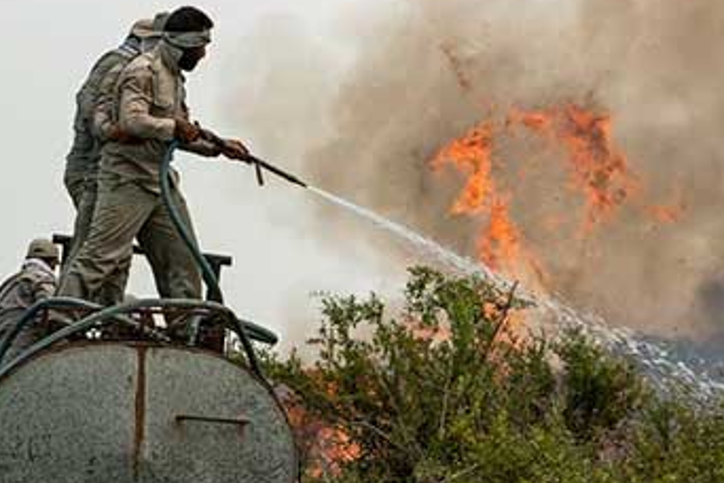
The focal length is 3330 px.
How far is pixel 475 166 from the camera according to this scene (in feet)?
168

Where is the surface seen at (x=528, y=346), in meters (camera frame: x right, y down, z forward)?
(1.60, 1.01, 32.06)

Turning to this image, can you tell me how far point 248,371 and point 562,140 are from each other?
5034 cm

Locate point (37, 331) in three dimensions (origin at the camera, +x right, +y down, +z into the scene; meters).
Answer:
(-1.61, 0.44, 16.44)

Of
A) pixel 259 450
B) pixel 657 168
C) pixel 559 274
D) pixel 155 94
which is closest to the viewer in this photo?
pixel 259 450

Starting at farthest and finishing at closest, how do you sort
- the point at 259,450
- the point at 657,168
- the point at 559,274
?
the point at 657,168
the point at 559,274
the point at 259,450

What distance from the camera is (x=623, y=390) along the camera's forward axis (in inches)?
1314

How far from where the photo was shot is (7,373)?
560 inches

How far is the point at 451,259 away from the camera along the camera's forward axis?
30442 mm

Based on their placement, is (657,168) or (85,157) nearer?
(85,157)

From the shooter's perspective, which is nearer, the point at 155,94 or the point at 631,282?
the point at 155,94

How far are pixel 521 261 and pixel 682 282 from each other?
2460cm

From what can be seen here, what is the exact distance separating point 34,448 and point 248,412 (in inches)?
43.4

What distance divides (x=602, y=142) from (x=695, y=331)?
39.1 ft

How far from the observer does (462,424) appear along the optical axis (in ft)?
72.1

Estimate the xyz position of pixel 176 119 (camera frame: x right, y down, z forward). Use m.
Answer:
(-0.99, -0.65, 17.87)

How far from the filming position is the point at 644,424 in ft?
97.2

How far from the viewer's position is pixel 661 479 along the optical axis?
63.3 feet

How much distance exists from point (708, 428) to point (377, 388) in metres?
3.62

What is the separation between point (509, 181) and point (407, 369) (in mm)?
31181

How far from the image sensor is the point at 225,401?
48.5 feet

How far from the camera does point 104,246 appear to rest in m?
18.0

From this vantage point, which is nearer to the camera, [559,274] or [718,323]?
[559,274]
